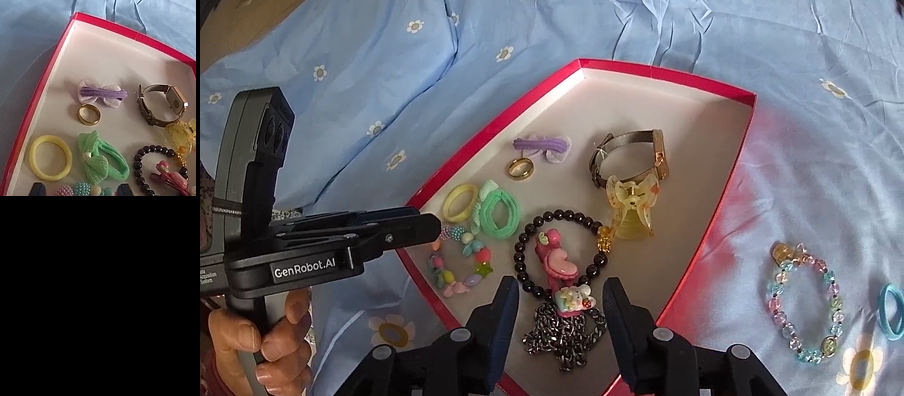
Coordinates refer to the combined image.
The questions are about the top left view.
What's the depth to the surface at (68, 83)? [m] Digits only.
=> 0.224
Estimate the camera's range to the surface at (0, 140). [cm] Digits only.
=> 15.9
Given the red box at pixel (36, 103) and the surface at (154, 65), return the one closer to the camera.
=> red box at pixel (36, 103)
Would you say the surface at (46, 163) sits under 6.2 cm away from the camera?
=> No
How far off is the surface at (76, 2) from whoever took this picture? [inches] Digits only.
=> 15.1
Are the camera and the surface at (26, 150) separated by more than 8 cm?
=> Yes
